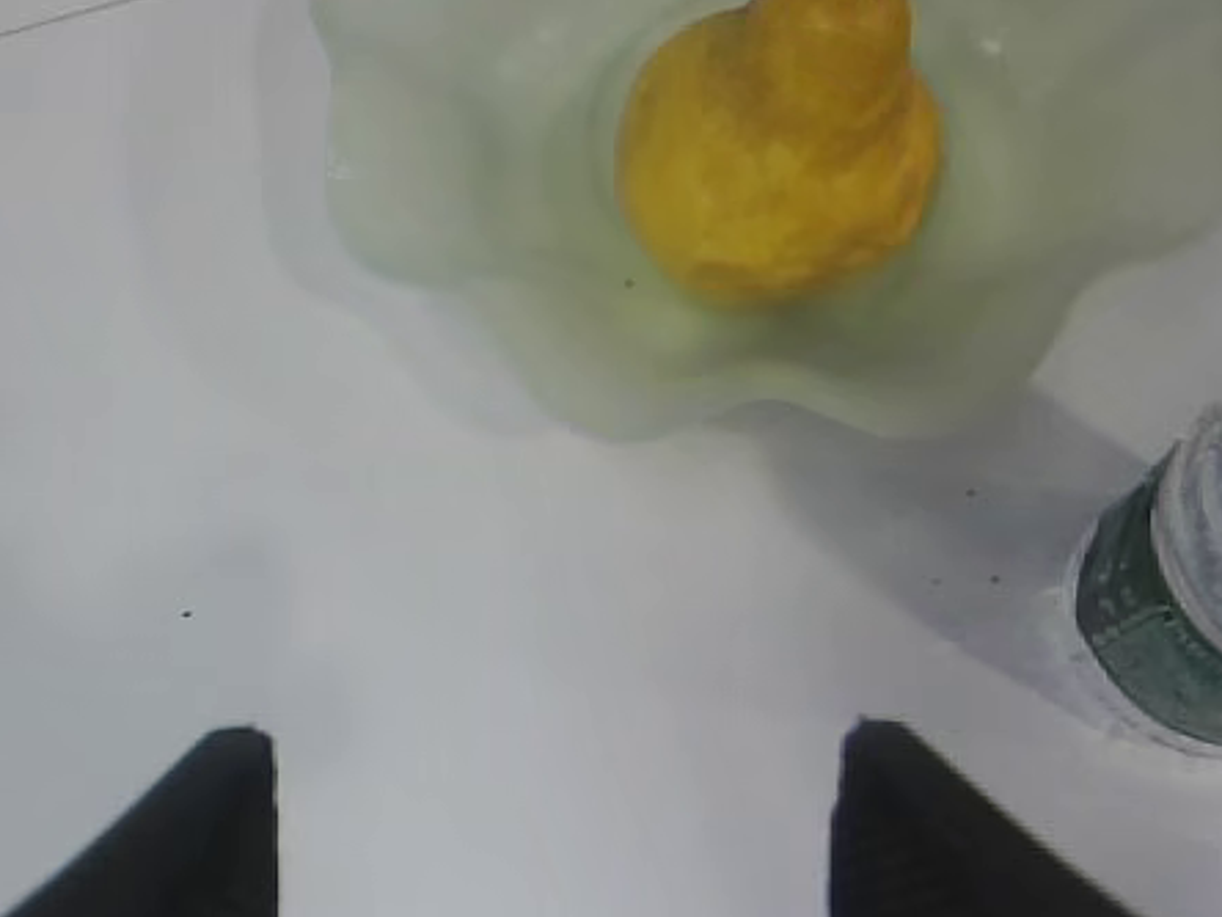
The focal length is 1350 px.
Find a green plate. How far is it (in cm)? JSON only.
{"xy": [447, 177], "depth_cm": 34.3}
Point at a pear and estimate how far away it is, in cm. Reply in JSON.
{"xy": [780, 128], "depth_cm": 28.7}
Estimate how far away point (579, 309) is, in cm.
34.0
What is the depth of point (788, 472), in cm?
33.2
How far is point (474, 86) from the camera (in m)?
0.364
